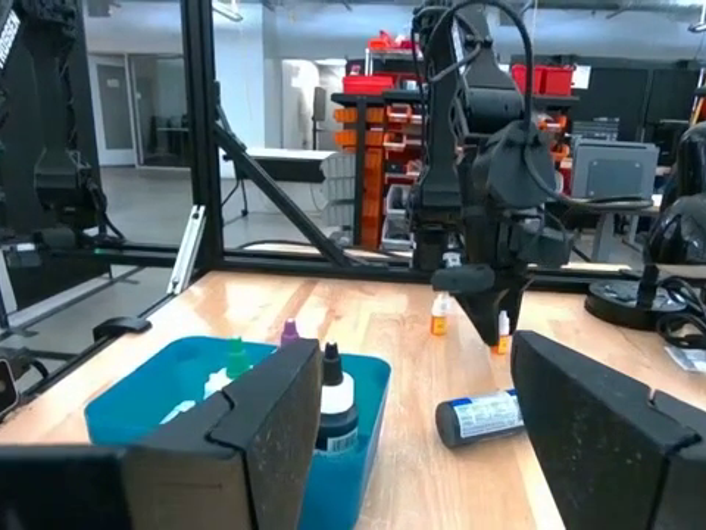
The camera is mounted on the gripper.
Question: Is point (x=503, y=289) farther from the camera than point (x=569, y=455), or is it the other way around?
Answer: point (x=503, y=289)

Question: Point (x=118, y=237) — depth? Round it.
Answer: ~36 in

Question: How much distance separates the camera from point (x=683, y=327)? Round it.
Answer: ~23 in

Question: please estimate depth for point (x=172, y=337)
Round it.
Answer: ~22 in

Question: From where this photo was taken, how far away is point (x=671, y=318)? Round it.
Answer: ~23 in

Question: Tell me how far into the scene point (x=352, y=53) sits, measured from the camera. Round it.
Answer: ~185 in

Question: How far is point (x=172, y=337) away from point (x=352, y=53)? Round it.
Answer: ~184 in

